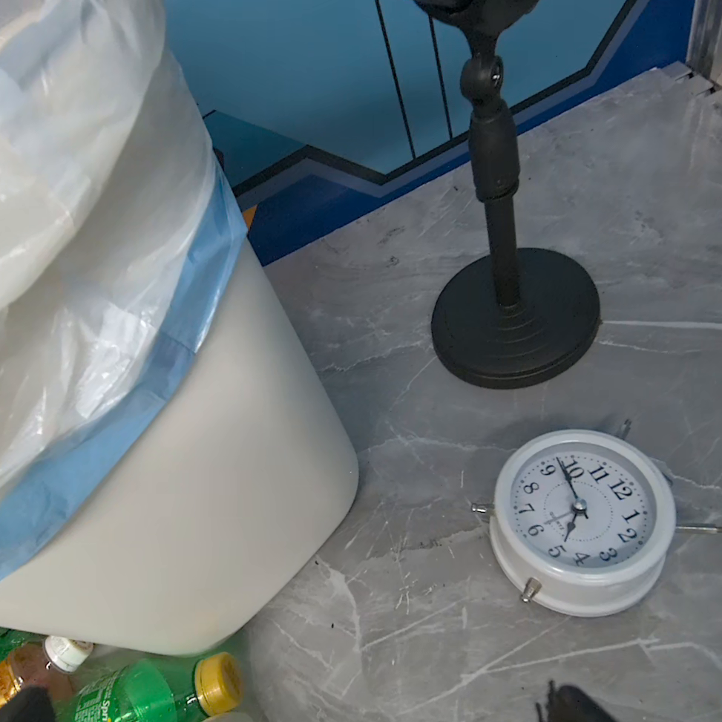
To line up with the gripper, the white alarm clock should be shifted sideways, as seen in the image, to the left.
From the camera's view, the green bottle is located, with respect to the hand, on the left.
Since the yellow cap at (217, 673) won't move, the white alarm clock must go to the left in the image to meet it.
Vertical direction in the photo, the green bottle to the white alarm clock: up.
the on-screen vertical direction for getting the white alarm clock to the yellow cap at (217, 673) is down
